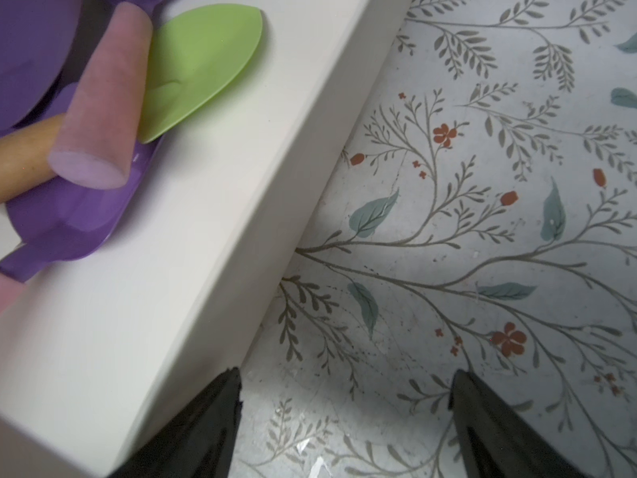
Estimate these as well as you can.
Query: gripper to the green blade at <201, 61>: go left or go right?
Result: For the green blade at <201, 61>, it's left.
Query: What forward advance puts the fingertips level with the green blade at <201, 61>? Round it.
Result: Something like 3 in.
